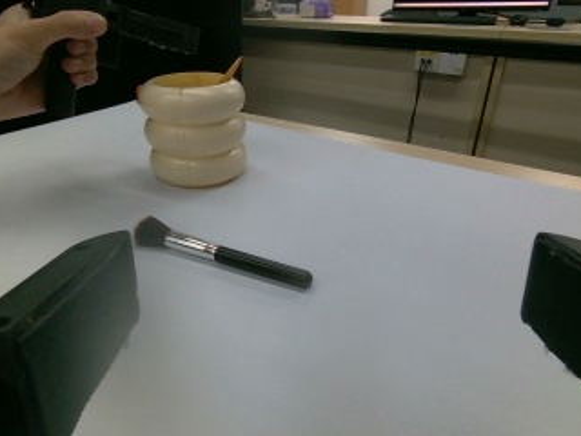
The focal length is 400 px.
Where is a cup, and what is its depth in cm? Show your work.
Location: (191, 104)
Opposite edges: (147, 131), (245, 128)
Size in pixels = √((245 − 147)² + (131 − 128)²) = 98 px
Real size ≈ 9.5 cm
Depth = focal length × real size / size in pixels = 400 × 9.5 / 98 = 38.8 cm
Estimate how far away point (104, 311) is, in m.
0.073
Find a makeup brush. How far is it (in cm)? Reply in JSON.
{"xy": [153, 235], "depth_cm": 31.3}
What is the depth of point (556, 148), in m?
1.349
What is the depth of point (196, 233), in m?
0.330
